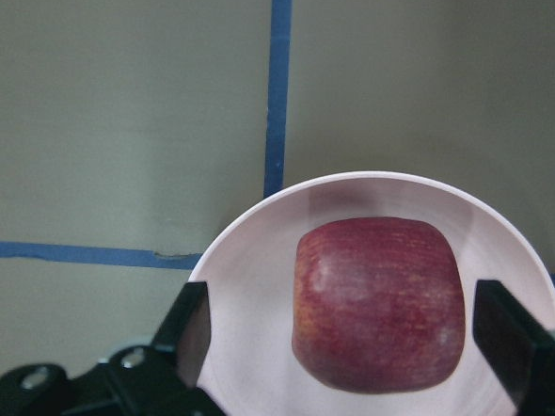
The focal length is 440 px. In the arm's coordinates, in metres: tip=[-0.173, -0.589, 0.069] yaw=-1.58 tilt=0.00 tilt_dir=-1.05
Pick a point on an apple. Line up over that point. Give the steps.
Apple: at (379, 321)
Going straight down, the gripper lands at: (339, 290)
Error right in the image: about 0.014 m
Error up in the image: about -0.011 m
Image right, in the arm's axes = (cos(yaw), sin(yaw)) = (cos(-1.58), sin(-1.58)) = (-0.009, -1.000)
Image up, in the arm's axes = (-sin(yaw), cos(yaw)) = (1.000, -0.009)
Move = error right * image right + error up * image up = 0.014 * (-0.009, -1.000) + (-0.011) * (1.000, -0.009) = (-0.011, -0.014) m
Target = tip + move = (-0.173, -0.589) + (-0.011, -0.014) = (-0.184, -0.603) m
Distance to move = sqrt((-0.011)^2 + (-0.014)^2) = 0.018 m
Lined up to begin with (within 0.02 m)? 0.018 < 0.02, so yes
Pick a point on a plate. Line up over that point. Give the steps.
Plate: at (251, 374)
Going straight down, the gripper lands at: (339, 290)
Error right in the image: about -0.046 m
Error up in the image: about -0.081 m
Image right, in the arm's axes = (cos(yaw), sin(yaw)) = (cos(-1.58), sin(-1.58)) = (-0.009, -1.000)
Image up, in the arm's axes = (-sin(yaw), cos(yaw)) = (1.000, -0.009)
Move = error right * image right + error up * image up = -0.046 * (-0.009, -1.000) + (-0.081) * (1.000, -0.009) = (-0.081, 0.047) m
Target = tip + move = (-0.173, -0.589) + (-0.081, 0.047) = (-0.254, -0.542) m
Distance to move = sqrt((-0.081)^2 + 0.047^2) = 0.094 m
Lined up to begin with (within 0.02 m)? 0.094 >= 0.02, so no
